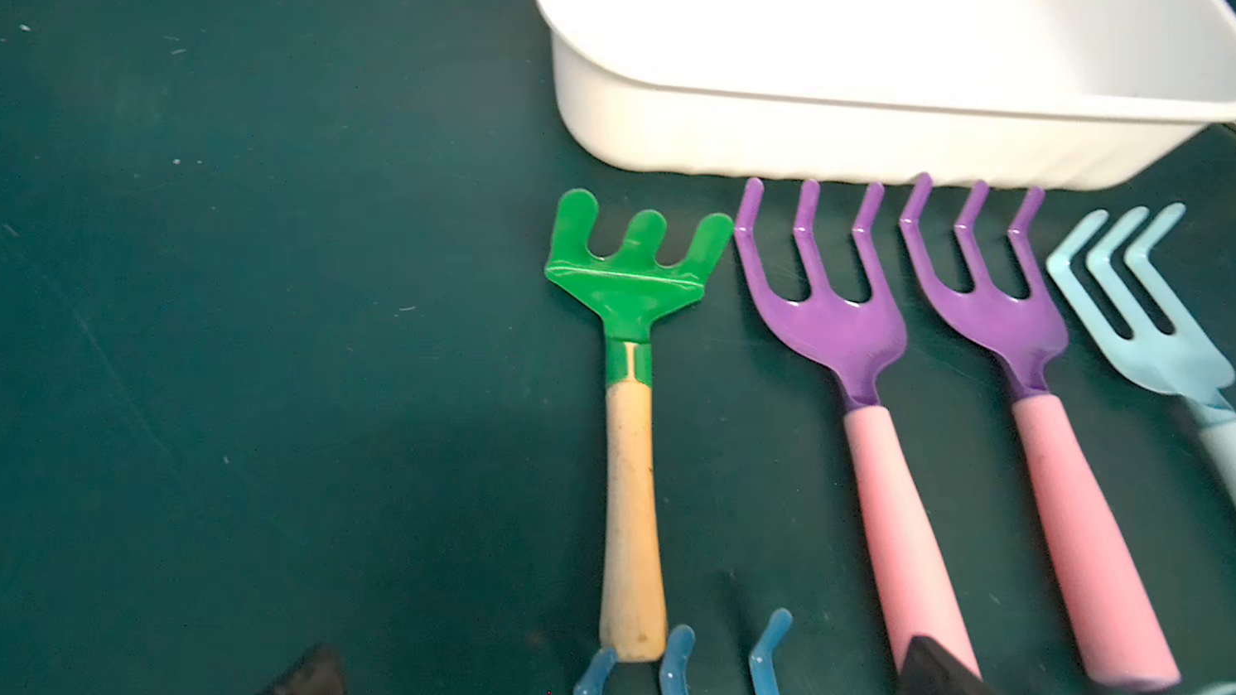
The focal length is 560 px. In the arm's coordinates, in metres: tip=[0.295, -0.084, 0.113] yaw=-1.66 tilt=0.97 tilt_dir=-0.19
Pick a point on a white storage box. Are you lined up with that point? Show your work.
White storage box: pixel (825, 139)
Where the gripper would land, going straight down: (582, 629)
Error right in the picture ≈ 0.095 m
Error up in the picture ≈ 0.171 m
Picture right, in the arm's axes = (cos(yaw), sin(yaw)) = (cos(-1.66), sin(-1.66)) = (-0.089, -0.996)
Picture up, in the arm's axes = (-sin(yaw), cos(yaw)) = (0.996, -0.089)
Move = error right · picture right + error up · picture up = 0.095 · (-0.089, -0.996) + 0.171 · (0.996, -0.089) = (0.162, -0.110) m
Target = tip + move = (0.295, -0.084) + (0.162, -0.110) = (0.457, -0.194) m
Distance to move = √(0.162² + (-0.110)²) = 0.196 m
Lined up (within 0.02 m)? 0.196 ≥ 0.02, so no
